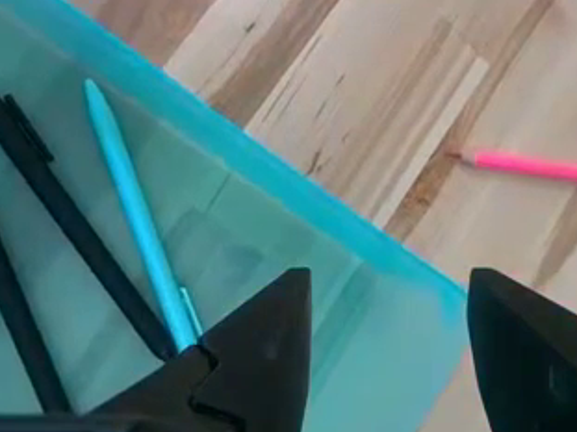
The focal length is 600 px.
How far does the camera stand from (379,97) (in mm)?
298

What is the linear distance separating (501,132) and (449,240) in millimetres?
67

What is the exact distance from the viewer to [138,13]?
0.844ft

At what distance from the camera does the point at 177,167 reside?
0.888 ft

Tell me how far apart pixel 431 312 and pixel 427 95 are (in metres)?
0.117

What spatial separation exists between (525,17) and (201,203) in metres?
0.206

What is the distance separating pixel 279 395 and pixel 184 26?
22.0 centimetres

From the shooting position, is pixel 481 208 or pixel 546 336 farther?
pixel 481 208

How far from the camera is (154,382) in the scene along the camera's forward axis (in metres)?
0.067

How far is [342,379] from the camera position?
310 millimetres

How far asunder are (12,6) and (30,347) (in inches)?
5.33

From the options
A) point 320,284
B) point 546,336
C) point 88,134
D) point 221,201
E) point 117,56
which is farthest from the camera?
point 320,284

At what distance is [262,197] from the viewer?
0.934 feet

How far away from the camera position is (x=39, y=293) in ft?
0.848

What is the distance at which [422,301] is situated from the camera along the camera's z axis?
1.052 feet

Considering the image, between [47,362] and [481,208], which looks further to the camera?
[481,208]

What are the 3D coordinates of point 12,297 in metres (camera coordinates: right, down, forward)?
(-0.109, 0.032, 0.250)

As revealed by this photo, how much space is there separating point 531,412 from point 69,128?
0.728 feet

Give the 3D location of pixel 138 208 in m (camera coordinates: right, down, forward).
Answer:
(-0.063, -0.003, 0.261)

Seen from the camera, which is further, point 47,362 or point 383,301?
point 383,301

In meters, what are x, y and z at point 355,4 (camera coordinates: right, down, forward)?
(0.033, -0.103, 0.288)

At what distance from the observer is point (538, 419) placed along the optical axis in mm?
77

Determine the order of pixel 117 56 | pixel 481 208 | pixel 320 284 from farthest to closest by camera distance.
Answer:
pixel 481 208, pixel 320 284, pixel 117 56
